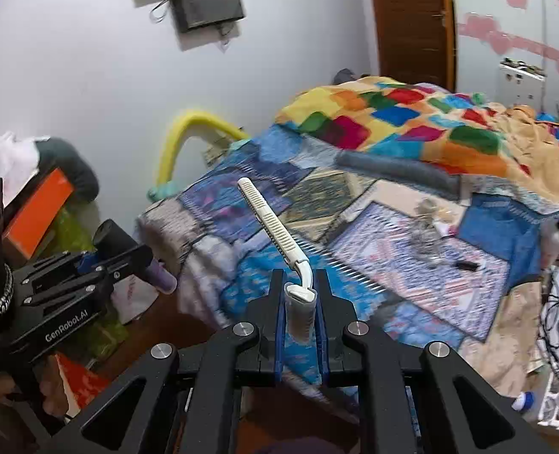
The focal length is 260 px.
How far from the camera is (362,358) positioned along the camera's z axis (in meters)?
0.07

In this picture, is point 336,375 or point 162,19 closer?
point 336,375

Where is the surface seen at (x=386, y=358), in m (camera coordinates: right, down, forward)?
(0.029, 0.036, 0.061)

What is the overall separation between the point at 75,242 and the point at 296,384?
74.0 cm

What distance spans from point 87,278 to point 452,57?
2.41m

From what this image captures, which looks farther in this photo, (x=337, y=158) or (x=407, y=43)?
(x=407, y=43)

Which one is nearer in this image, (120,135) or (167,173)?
(120,135)

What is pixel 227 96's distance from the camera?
54.81 inches

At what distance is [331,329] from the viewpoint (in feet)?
0.26

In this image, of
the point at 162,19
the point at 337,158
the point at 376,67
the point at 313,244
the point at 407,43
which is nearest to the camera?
the point at 313,244

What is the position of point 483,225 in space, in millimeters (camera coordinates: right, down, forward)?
(411, 3, 416)

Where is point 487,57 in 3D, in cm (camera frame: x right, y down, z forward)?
(158.2, -128.9, 120.8)

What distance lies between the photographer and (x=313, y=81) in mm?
1898

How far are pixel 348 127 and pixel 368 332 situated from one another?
84.5 cm

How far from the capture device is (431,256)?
40.6 centimetres

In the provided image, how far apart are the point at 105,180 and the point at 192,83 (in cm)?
66.7

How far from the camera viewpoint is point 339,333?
0.08 metres

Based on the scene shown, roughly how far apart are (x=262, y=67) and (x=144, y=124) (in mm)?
861

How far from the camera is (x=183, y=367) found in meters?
0.07

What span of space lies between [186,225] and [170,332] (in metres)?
0.63

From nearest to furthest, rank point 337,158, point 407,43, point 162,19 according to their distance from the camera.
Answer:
point 337,158 < point 162,19 < point 407,43

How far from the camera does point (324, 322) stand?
82 mm

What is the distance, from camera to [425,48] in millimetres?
1941
